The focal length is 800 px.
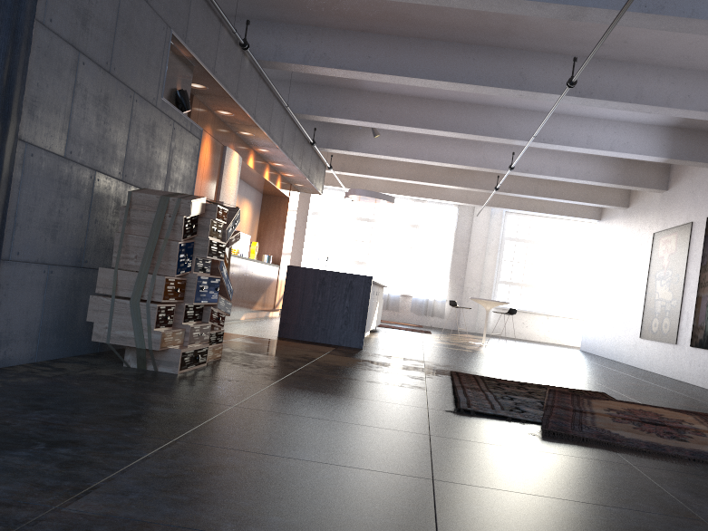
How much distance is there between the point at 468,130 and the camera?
42.1 feet

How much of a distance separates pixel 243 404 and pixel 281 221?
11.8m

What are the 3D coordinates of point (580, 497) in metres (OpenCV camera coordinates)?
(0.95, 0.97, 3.32)

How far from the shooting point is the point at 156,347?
532 centimetres

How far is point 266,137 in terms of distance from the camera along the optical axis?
11.4m

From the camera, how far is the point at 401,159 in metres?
16.0

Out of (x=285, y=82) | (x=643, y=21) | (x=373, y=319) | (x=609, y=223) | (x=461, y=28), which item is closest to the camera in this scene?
(x=643, y=21)

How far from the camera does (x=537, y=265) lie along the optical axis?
79.3ft

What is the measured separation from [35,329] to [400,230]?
1954 cm

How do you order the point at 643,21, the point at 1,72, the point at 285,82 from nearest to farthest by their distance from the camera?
the point at 1,72, the point at 643,21, the point at 285,82

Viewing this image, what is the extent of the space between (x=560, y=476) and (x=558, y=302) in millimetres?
21018

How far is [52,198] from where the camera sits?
5.12 meters

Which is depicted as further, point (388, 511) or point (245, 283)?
point (245, 283)

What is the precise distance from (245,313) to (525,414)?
870 cm

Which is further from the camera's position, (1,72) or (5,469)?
(1,72)

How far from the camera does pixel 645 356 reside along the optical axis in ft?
50.1

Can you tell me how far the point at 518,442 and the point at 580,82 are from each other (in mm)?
6515

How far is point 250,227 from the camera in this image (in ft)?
51.2

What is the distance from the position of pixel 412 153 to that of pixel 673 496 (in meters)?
12.6

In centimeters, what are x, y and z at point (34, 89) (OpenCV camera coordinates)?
(-186, -103, 474)

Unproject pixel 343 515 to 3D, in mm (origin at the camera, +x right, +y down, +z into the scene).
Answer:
(-34, 812, 2595)

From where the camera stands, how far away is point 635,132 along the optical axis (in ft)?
41.4

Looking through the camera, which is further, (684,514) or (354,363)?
(354,363)
